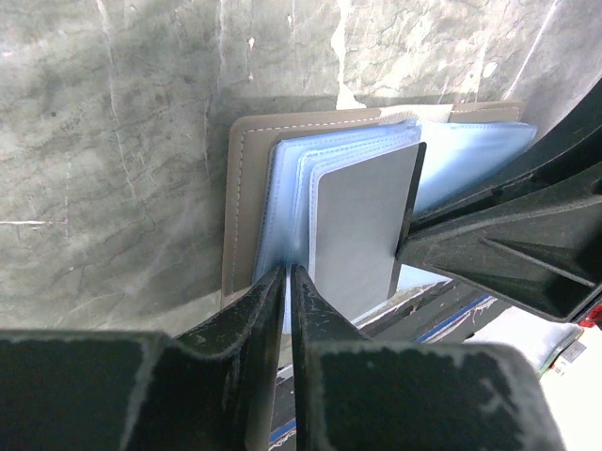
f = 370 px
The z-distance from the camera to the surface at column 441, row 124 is 15.1 centimeters.
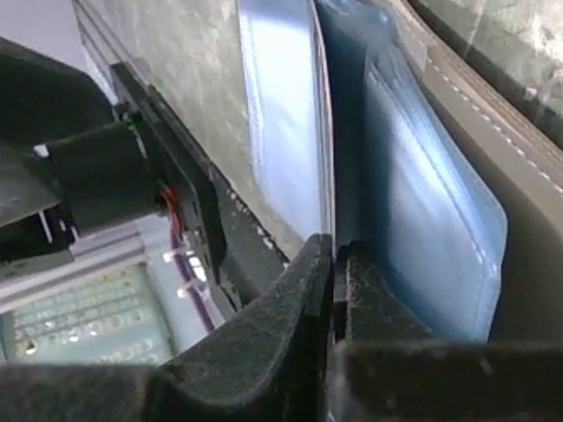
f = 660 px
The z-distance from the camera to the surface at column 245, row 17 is 18.6 centimeters.
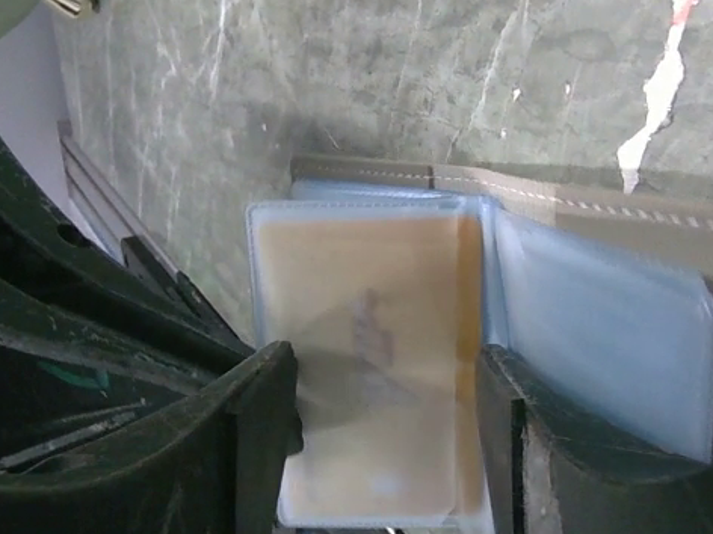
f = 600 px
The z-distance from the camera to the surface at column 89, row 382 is 14.8 centimeters.
